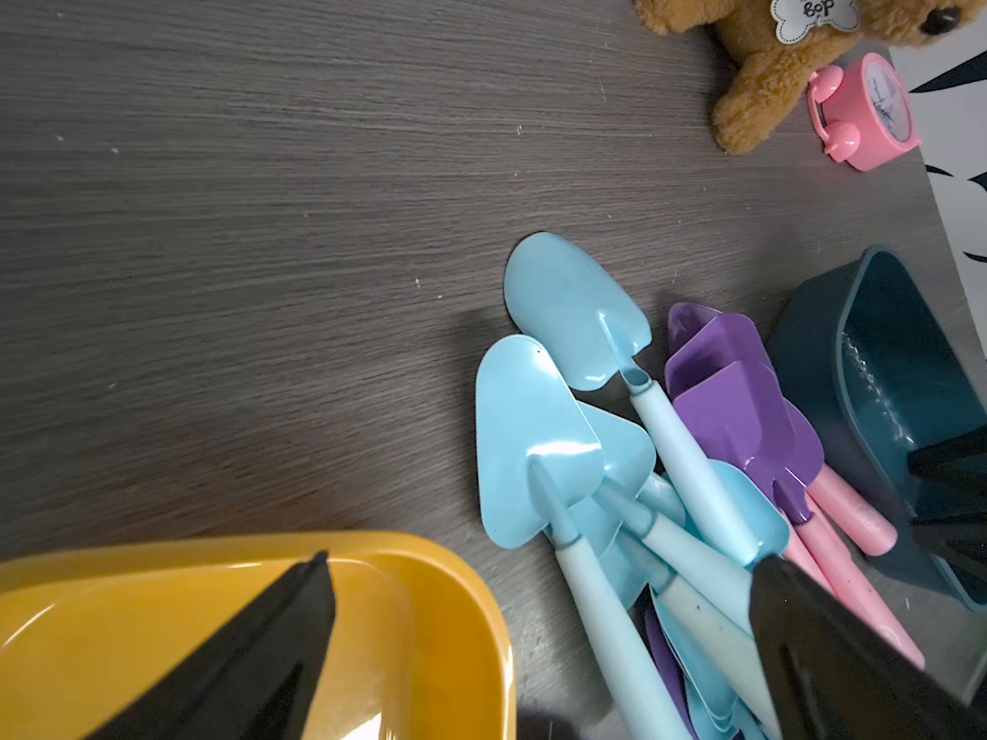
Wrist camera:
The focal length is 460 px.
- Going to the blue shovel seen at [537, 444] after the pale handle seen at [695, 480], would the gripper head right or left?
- Left
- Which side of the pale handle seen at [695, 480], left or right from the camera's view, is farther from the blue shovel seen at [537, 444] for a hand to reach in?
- Right
